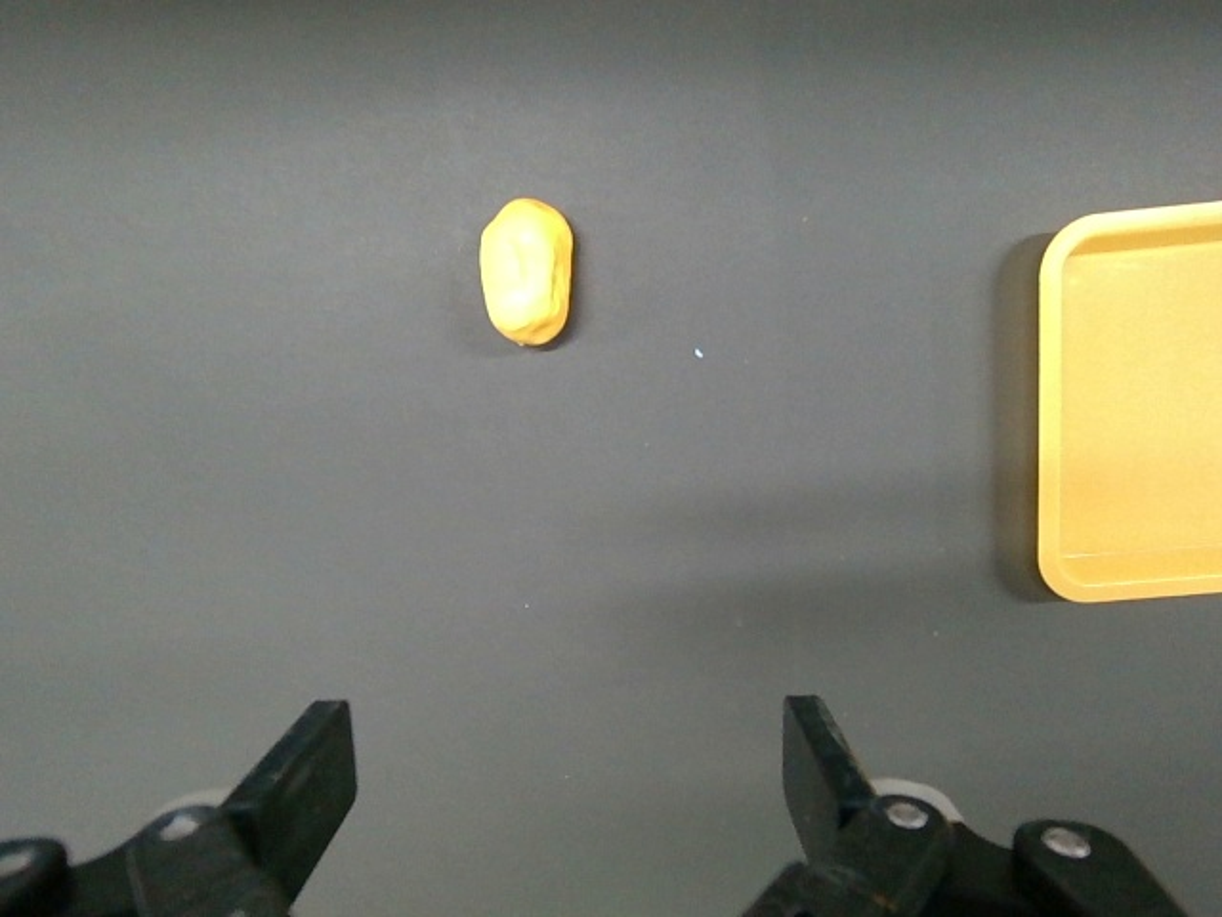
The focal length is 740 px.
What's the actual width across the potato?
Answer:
Best guess: 5.9 cm.
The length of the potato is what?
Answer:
Probably 9.3 cm.
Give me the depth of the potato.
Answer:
46.6 cm or so.
